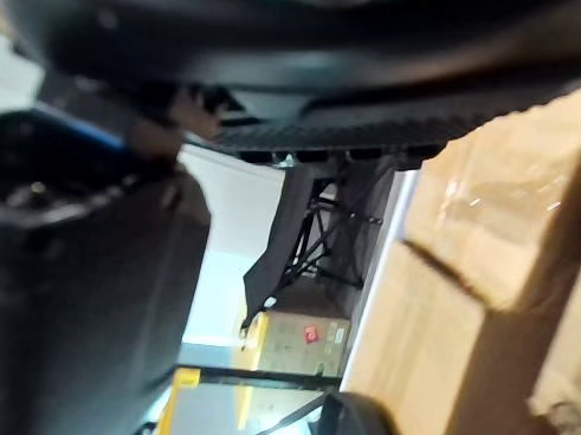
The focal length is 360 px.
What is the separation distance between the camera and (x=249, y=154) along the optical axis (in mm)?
94

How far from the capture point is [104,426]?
7.1cm

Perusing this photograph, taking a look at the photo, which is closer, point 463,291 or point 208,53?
point 208,53

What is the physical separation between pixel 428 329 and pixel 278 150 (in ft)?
0.807

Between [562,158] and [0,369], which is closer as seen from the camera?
[0,369]

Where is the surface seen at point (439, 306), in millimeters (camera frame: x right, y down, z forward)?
(116, 70, 273)

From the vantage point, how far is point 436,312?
0.275 m

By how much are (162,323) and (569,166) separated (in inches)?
9.66

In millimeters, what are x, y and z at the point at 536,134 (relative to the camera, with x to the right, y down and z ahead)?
(167, -56, 241)

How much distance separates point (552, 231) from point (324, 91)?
22.2 centimetres

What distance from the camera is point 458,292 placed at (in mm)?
257

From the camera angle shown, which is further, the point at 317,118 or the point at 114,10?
the point at 317,118

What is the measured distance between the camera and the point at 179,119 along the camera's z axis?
0.198 feet

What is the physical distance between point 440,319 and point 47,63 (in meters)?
0.279

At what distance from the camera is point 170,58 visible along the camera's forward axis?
5.2cm

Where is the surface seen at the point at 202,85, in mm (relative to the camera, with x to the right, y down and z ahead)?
(-14, -20, 57)

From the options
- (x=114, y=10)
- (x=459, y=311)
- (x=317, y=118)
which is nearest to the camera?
(x=114, y=10)

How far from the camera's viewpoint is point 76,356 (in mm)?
58

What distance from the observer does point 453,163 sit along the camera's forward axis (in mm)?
314

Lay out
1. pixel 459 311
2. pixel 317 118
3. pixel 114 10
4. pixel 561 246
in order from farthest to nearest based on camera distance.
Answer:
pixel 459 311 > pixel 561 246 > pixel 317 118 > pixel 114 10

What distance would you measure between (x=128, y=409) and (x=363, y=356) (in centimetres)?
32.5

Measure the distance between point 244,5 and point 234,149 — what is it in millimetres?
39

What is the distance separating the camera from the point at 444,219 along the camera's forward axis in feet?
1.002
